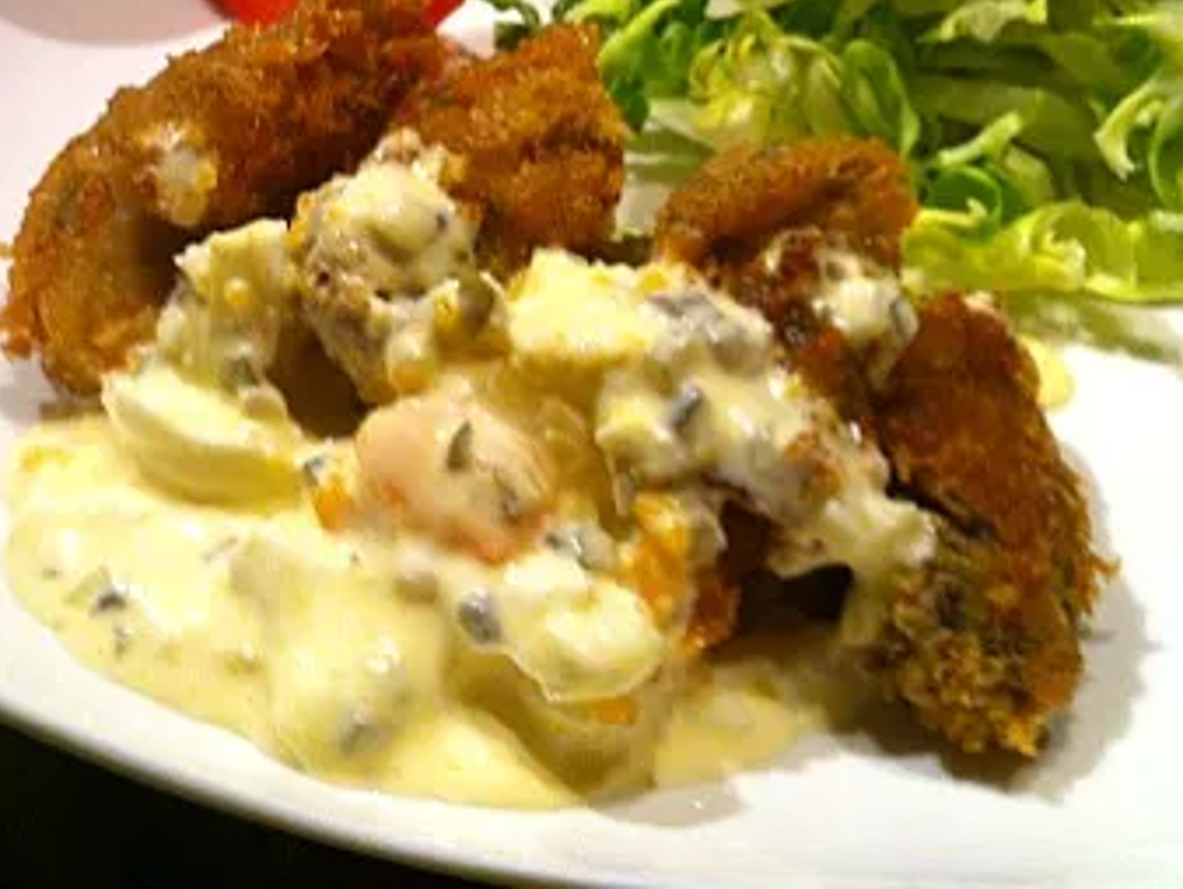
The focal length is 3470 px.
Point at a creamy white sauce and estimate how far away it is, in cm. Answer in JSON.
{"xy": [456, 512], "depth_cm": 37.2}
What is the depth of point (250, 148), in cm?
41.7
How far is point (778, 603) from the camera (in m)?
0.382
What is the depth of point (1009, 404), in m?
0.380
